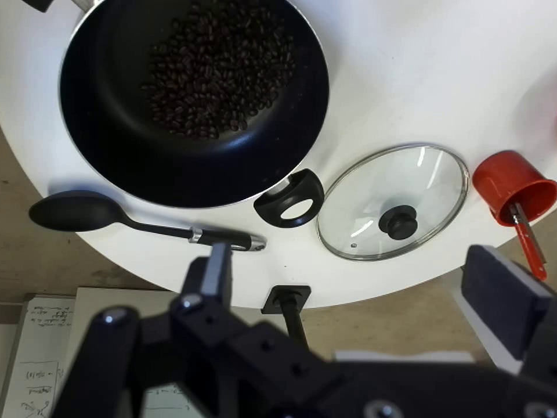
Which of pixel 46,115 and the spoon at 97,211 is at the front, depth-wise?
pixel 46,115
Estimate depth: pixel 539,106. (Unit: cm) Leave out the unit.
60.8
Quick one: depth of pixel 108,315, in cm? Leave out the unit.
10.3
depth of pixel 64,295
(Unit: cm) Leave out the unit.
192.7
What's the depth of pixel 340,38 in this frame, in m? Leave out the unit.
0.483
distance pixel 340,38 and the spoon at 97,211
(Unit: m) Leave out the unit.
0.379
